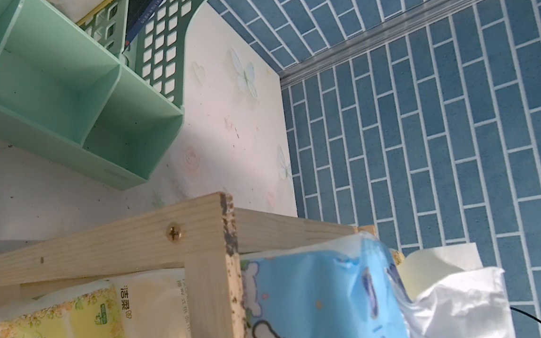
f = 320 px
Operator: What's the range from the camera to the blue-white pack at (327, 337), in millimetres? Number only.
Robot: 86
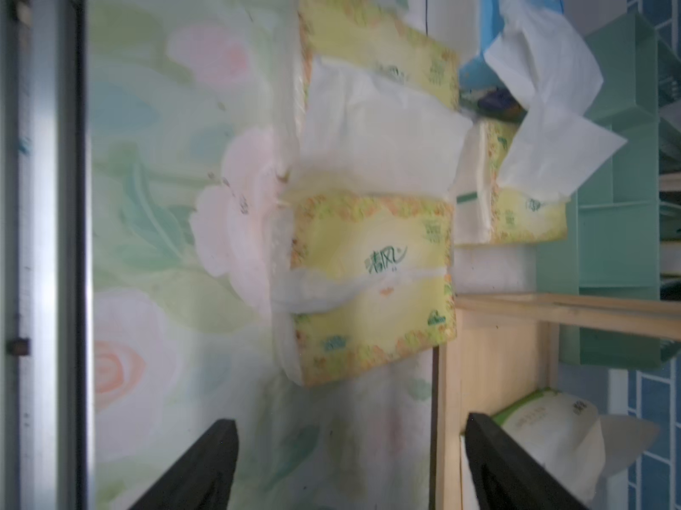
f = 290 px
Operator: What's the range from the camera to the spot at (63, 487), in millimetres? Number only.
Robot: 136
